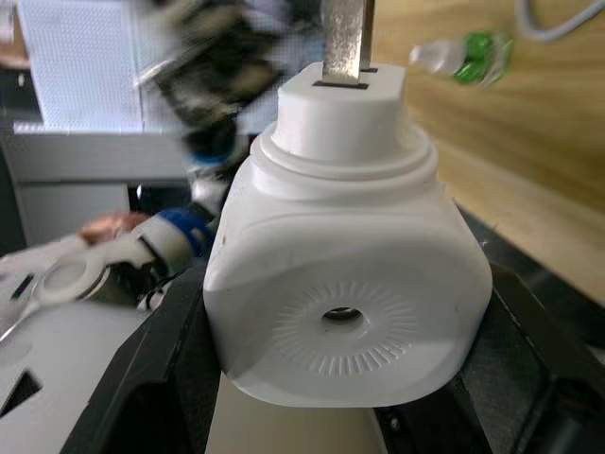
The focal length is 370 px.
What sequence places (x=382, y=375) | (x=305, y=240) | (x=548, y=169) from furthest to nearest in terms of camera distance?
(x=548, y=169) > (x=382, y=375) > (x=305, y=240)

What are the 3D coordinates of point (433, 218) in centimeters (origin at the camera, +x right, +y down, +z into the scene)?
(2.3, -0.1, 6.5)

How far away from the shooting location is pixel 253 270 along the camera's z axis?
6.6cm

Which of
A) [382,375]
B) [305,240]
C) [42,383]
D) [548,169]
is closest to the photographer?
[305,240]

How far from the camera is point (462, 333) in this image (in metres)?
0.08

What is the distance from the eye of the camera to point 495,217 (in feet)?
1.11

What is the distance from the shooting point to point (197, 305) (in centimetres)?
7.3

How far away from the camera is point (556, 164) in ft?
0.88

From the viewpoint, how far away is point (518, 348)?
0.204ft

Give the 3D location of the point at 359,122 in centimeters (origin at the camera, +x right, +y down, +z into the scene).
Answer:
(0.9, -1.7, 6.1)

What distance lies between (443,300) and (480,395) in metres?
0.03

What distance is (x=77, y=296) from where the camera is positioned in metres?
0.29

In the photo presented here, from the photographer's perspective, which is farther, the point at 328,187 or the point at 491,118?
the point at 491,118

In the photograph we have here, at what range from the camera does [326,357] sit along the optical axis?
8.4 centimetres

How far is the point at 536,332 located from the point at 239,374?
2.38 inches

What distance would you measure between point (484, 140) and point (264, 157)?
13.23 inches

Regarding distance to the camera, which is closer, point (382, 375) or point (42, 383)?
point (382, 375)

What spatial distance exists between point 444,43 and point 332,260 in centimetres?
32.2

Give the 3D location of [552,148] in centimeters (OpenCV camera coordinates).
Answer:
(18.7, -5.7, 27.2)

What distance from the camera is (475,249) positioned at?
0.07 meters

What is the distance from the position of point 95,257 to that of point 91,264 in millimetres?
11

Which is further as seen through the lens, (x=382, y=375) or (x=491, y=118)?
(x=491, y=118)

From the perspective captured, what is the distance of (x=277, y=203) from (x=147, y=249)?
1.029 feet
